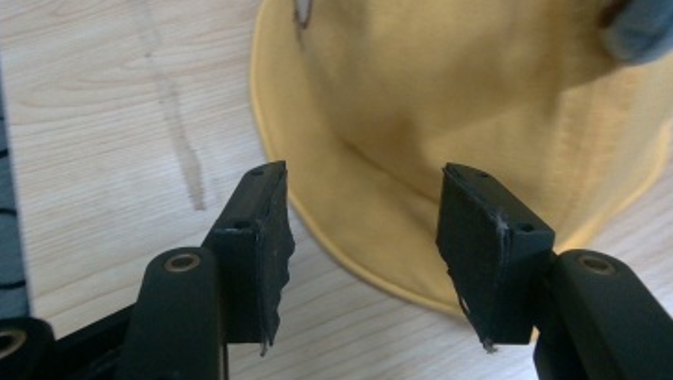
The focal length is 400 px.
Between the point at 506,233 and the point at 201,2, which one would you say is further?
the point at 201,2

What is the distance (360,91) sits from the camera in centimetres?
11.9

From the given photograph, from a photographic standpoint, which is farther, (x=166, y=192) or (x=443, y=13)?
(x=166, y=192)

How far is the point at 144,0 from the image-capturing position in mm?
222

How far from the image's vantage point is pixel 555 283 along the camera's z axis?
0.070 metres

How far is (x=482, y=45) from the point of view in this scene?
0.312ft

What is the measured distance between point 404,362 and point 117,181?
0.152 m

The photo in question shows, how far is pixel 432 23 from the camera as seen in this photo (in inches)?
3.76

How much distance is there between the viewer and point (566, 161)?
0.100m

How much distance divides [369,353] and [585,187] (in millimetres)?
102

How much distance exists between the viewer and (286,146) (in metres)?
0.185

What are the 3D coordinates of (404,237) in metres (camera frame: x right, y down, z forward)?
(0.027, 0.018, 0.158)

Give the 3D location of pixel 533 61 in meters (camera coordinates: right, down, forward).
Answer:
(0.046, -0.030, 0.092)

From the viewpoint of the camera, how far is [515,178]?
0.355 ft

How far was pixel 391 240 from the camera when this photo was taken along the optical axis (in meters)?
0.160

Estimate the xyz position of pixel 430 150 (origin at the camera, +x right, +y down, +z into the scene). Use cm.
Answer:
(2.7, -1.2, 11.8)

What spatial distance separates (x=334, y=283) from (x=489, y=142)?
91 mm

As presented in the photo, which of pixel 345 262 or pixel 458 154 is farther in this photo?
pixel 345 262

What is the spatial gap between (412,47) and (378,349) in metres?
0.117

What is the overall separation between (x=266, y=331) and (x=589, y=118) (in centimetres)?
8.6

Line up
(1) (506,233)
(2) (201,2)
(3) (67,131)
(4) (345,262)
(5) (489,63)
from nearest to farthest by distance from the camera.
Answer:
1. (1) (506,233)
2. (5) (489,63)
3. (4) (345,262)
4. (3) (67,131)
5. (2) (201,2)

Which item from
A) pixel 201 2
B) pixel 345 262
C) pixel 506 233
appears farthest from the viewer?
pixel 201 2

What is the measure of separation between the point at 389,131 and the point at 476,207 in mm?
46
